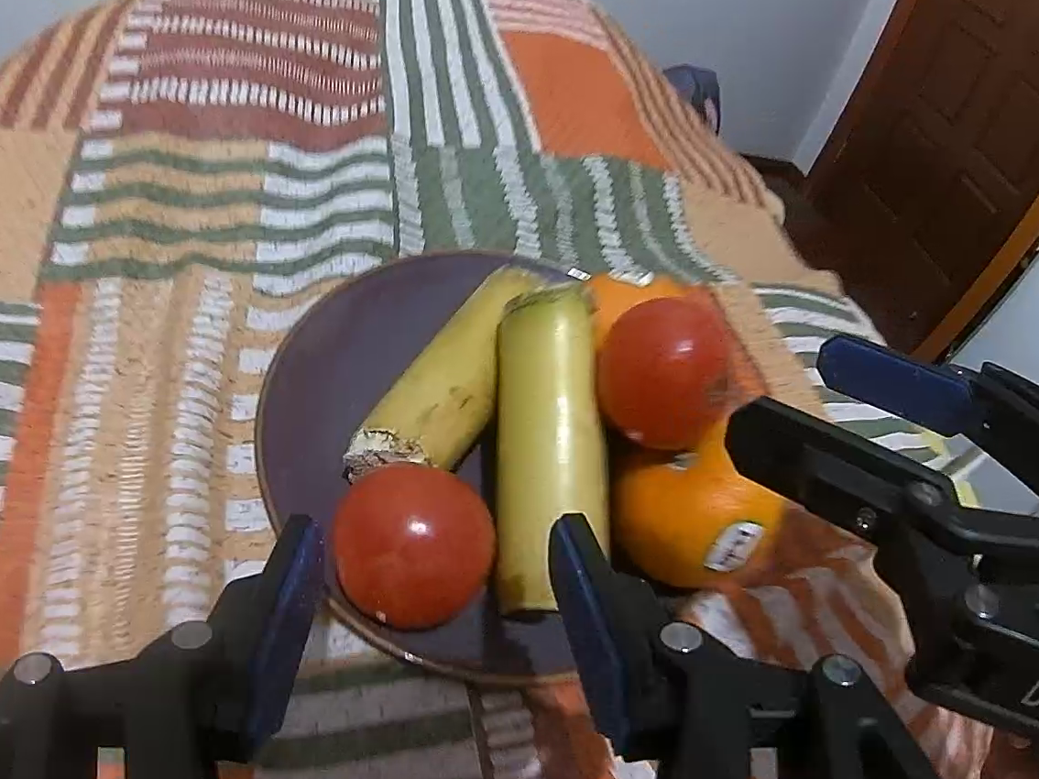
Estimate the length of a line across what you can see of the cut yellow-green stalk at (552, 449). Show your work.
Physical size ≈ 3.5 cm
Edges: (497, 448), (605, 450)
Size in pixels = √((605 - 497)² + (450 - 448)²) = 108 px
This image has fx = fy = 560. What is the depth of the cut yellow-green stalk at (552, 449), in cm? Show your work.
Depth = focal length · physical size / size in pixels = 560 · 3.5 / 108 = 18.1 cm
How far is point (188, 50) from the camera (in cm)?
29.8
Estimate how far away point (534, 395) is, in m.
0.180
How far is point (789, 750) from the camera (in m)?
0.056
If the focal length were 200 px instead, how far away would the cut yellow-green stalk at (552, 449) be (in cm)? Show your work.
Depth = focal length · physical size / size in pixels = 200 · 3.5 / 108 = 6.5 cm
